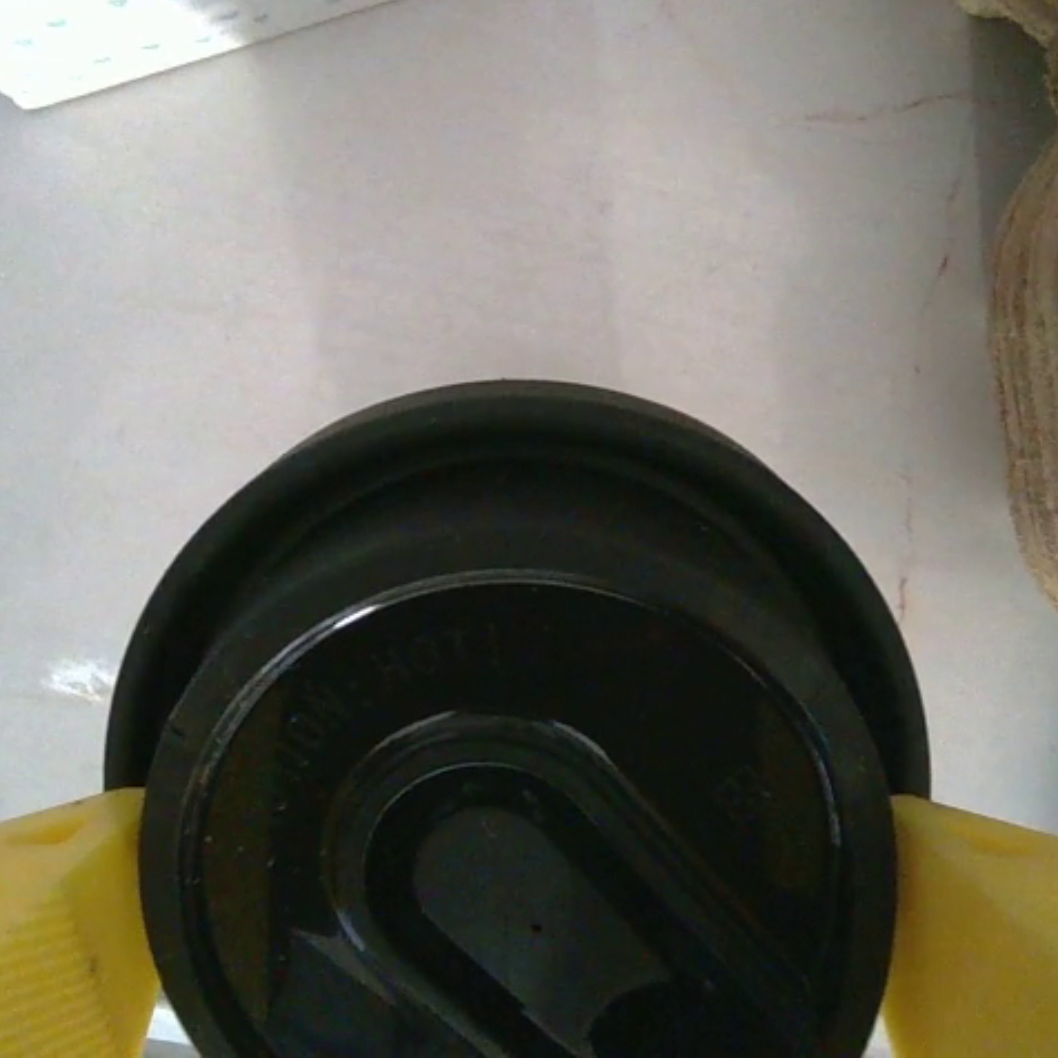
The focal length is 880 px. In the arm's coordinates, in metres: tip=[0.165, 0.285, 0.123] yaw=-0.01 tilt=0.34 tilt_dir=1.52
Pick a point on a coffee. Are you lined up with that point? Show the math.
Coffee: at (512, 770)
Where the gripper would land: (519, 836)
Error right in the picture ≈ -0.001 m
Error up in the picture ≈ 0.012 m
Picture right, in the arm's axes = (cos(yaw), sin(yaw)) = (cos(-0.01), sin(-0.01)) = (1.000, -0.010)
Picture up, in the arm's axes = (-sin(yaw), cos(yaw)) = (0.010, 1.000)
Move = error right × picture right + error up × picture up = -0.001 × (1.000, -0.010) + 0.012 × (0.010, 1.000) = (-0.001, 0.012) m
Goal = tip + move = (0.165, 0.285) + (-0.001, 0.012) = (0.164, 0.297) m
Distance to move = √((-0.001)² + 0.012²) = 0.012 m
Lined up (within 0.02 m)? 0.012 < 0.02, so yes
